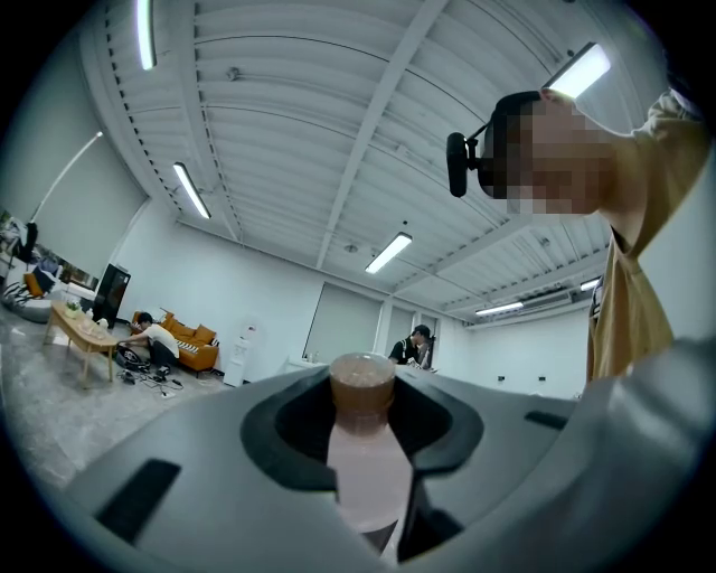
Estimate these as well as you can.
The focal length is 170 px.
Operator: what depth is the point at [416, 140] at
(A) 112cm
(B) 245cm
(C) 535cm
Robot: A
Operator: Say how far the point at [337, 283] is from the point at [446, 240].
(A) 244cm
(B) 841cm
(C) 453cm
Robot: A
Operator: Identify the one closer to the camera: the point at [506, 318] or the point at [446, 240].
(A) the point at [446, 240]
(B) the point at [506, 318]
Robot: A
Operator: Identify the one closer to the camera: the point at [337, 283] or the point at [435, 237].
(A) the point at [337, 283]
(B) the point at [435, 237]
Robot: B
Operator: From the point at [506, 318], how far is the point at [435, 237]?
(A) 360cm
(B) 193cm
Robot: A
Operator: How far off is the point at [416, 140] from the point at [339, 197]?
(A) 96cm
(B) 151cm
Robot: A
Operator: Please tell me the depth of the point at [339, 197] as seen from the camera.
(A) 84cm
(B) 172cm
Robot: B
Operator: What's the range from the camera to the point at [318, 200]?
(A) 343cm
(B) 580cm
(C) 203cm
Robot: C
